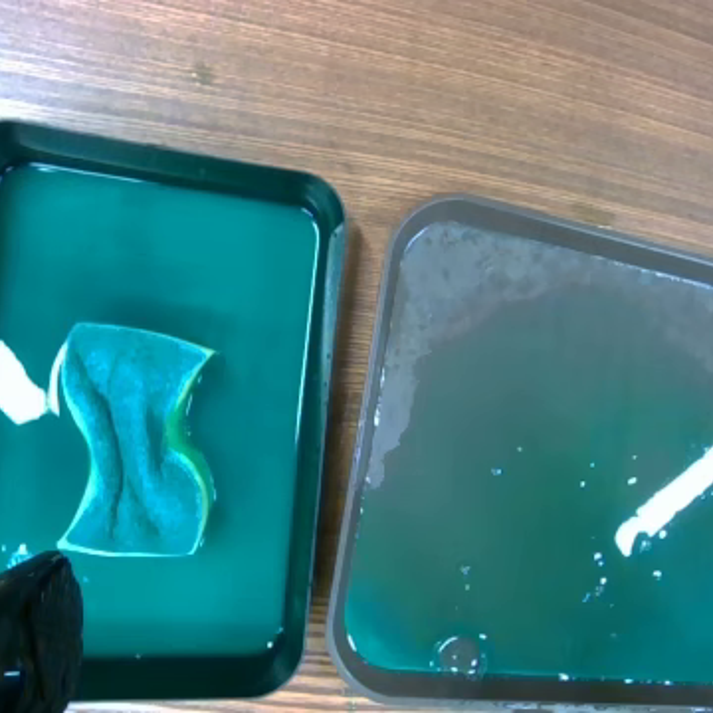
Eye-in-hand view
Prompt: Project the fingertip-to-green sponge at x=129, y=367 vector onto the approach axis: how long is it? Tell me briefly.
Response: Something like 8.3 in.

Prompt: From the jaws, how far left or right is the green sponge at x=129, y=367? Tell me briefly.
Response: Estimate: 5.3 in left.

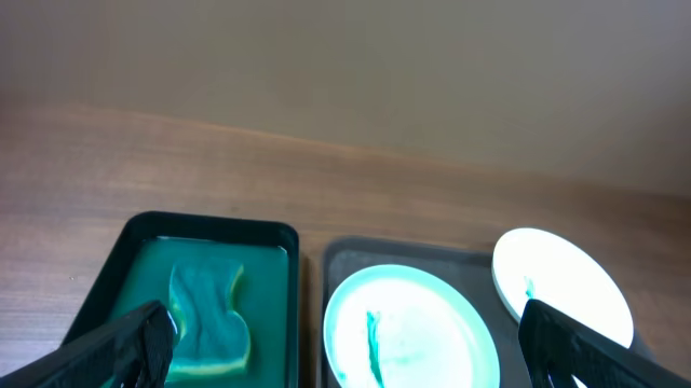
Prompt: Project the fingertip-to-green sponge at x=212, y=349 vector onto the approach axis: how long is it? Tell me briefly.
Response: Something like 5.4 in.

Prompt: From the jaws, how far left or right is the green sponge at x=212, y=349? Tell me briefly.
Response: Estimate: 4.5 in left.

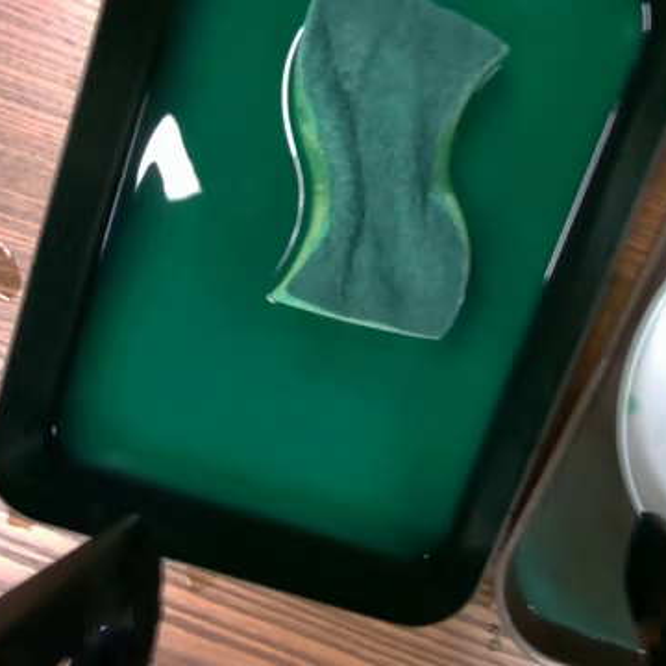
Prompt: Project the fingertip-to-green sponge at x=396, y=58 vector onto the approach axis: how long is it? Tell me briefly.
Response: Something like 5.9 in.

Prompt: From the jaws, how far left or right is the wet bright green plastic tray at x=313, y=443? Tell me briefly.
Response: Estimate: 1.3 in left.

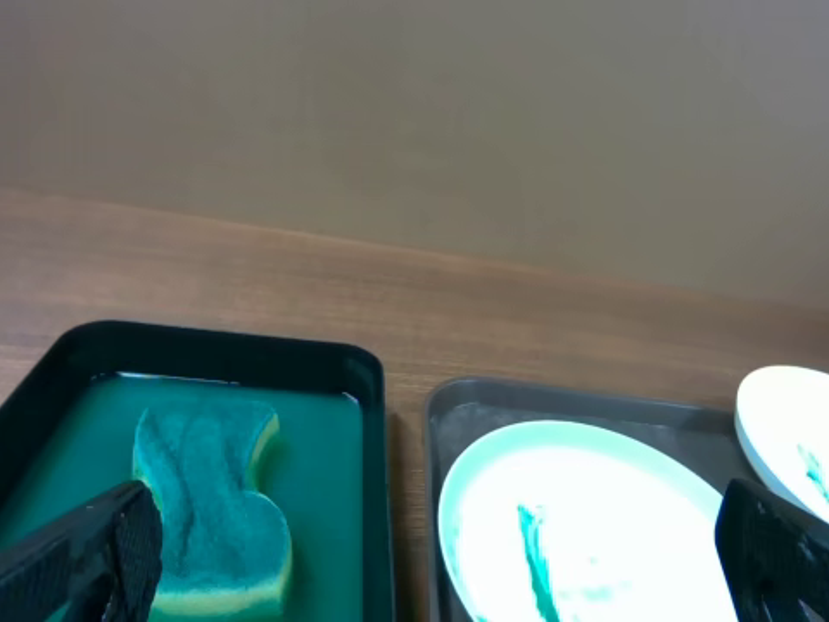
Prompt: Project the fingertip-to-green sponge at x=202, y=439 vector onto the approach axis: how long is it? Tell me briefly.
Response: Something like 6.0 in.

Prompt: From the jaws, how far left or right is the green sponge at x=202, y=439? Tell me briefly.
Response: Estimate: 4.6 in left.

